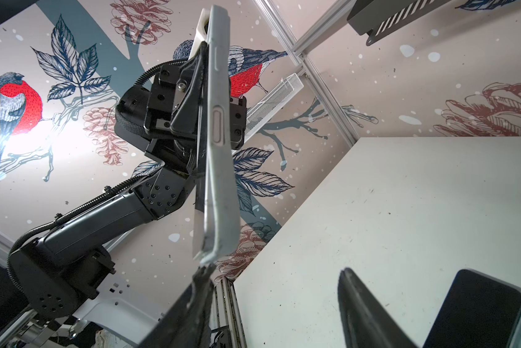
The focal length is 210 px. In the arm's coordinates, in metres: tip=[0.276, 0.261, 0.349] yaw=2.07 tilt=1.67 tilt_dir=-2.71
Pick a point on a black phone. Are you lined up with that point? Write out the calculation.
Black phone: pixel (482, 305)
Spot straight below the gripper: (273, 278)
Error right in the picture ≈ 0.113 m
Error up in the picture ≈ 0.131 m (as if seen from straight overhead; perspective puts the point's pixel below the landing spot)
Picture right, in the arm's axes = (cos(yaw), sin(yaw)) = (cos(2.07), sin(2.07)) = (-0.479, 0.878)
Picture up, in the arm's axes = (-sin(yaw), cos(yaw)) = (-0.878, -0.479)
Move = error right * picture right + error up * picture up = 0.113 * (-0.479, 0.878) + 0.131 * (-0.878, -0.479) = (-0.169, 0.036) m
Target = tip + move = (0.276, 0.261) + (-0.169, 0.036) = (0.107, 0.297) m
Distance to move = sqrt((-0.169)^2 + 0.036^2) = 0.173 m
Lined up (within 0.02 m)? 0.173 >= 0.02, so no
